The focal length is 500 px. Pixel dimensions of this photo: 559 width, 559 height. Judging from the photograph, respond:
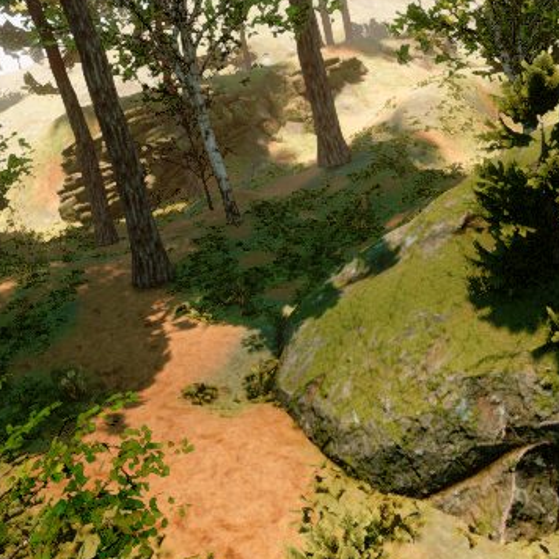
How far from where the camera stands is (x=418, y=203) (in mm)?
21849

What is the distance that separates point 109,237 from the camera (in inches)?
1042

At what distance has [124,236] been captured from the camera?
1116 inches

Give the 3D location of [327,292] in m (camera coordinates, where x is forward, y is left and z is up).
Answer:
(13.53, -1.22, -0.24)

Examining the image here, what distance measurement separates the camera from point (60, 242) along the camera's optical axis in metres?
28.0

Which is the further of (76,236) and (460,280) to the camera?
(76,236)

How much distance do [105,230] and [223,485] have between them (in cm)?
1954

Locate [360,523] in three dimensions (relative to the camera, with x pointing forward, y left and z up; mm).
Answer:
(4444, -628, -1902)

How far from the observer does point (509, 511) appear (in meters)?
8.25

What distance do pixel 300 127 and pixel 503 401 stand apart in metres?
35.3

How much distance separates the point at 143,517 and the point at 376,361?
583 cm

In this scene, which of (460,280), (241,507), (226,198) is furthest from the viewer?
(226,198)

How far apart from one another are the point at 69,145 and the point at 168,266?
2148 cm

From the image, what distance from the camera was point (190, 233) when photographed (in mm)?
25332

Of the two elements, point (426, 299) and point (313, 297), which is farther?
point (313, 297)

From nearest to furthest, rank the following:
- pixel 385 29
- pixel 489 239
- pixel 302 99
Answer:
pixel 489 239, pixel 302 99, pixel 385 29

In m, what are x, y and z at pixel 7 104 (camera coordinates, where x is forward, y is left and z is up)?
(69.57, 40.74, 26.19)

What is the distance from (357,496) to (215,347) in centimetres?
578

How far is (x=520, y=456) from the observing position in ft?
27.3

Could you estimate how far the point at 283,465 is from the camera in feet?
33.7

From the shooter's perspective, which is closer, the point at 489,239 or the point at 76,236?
the point at 489,239

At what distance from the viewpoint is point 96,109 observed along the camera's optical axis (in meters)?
16.4

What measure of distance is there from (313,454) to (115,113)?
12625 millimetres
